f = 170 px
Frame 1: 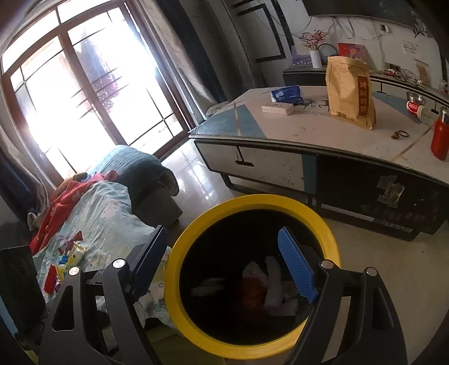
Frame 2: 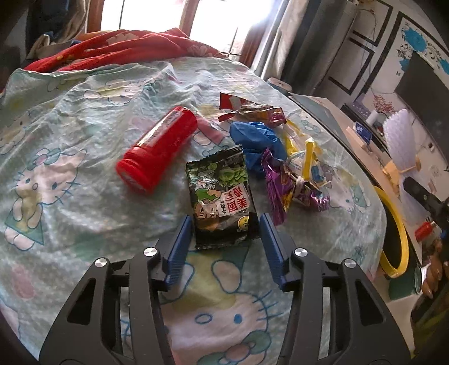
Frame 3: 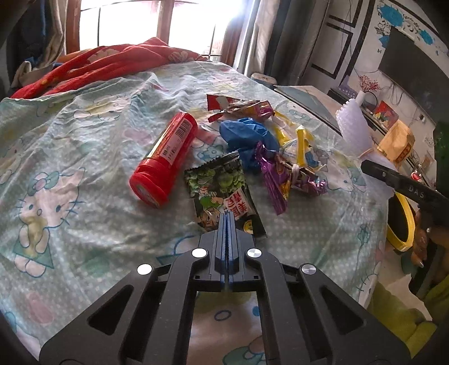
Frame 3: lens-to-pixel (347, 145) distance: 27.0cm
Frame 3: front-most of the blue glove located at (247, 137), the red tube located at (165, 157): the red tube
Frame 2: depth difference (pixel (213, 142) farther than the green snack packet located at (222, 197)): 6.3cm
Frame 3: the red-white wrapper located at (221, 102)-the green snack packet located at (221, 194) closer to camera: the green snack packet
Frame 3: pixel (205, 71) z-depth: 35.3cm
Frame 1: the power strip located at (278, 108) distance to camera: 68.7cm
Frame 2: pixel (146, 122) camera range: 16.9cm
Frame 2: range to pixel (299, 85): 190.9cm
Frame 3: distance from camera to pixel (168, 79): 29.0cm
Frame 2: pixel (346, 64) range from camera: 150.2cm
